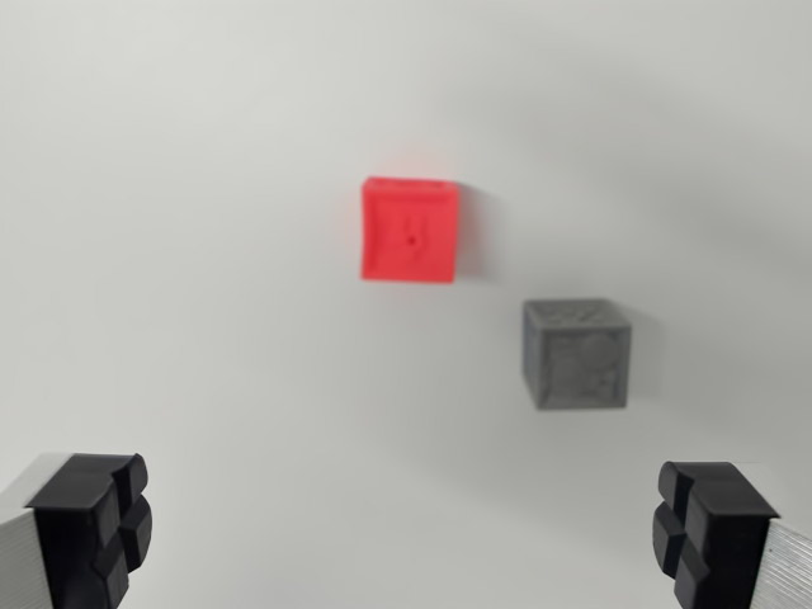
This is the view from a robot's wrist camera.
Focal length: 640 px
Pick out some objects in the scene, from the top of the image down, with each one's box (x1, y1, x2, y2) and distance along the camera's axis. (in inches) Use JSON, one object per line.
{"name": "red cube", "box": [362, 178, 459, 283], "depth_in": 14.2}
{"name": "gray cube", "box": [523, 299, 631, 409], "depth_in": 14.8}

